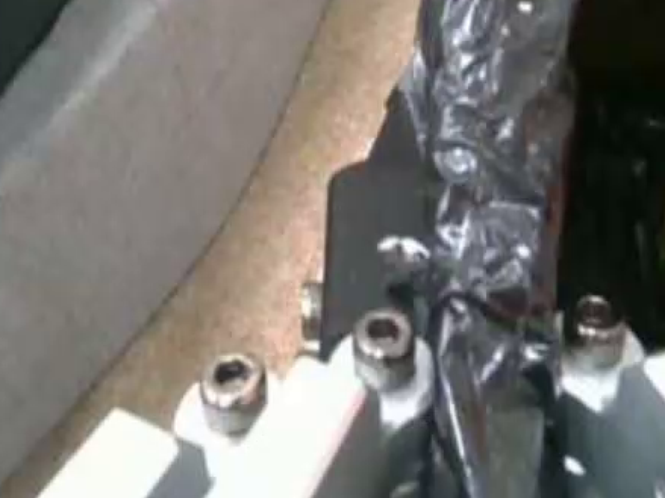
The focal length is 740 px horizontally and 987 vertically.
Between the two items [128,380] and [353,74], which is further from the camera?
[353,74]

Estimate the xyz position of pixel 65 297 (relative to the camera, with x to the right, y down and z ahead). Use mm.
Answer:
(-163, 22, 455)

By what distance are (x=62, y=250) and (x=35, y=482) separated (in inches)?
5.42

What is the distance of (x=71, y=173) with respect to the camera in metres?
0.414

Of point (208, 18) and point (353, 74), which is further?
point (353, 74)

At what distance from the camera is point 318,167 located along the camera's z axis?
0.577 meters

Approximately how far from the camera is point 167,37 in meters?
0.436

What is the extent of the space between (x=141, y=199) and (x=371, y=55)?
23.4cm

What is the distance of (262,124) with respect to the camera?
573mm

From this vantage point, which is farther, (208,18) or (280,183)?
(280,183)

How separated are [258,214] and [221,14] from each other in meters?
0.131

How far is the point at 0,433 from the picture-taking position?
467mm

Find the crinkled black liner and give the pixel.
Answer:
(494, 61)

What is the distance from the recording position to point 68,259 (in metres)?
0.442

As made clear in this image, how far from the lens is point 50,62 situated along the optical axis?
400mm

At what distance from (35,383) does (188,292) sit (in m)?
0.117

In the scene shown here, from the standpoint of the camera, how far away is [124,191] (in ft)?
1.499

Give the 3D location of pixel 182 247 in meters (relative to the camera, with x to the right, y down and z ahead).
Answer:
(-0.107, -0.001, 0.533)
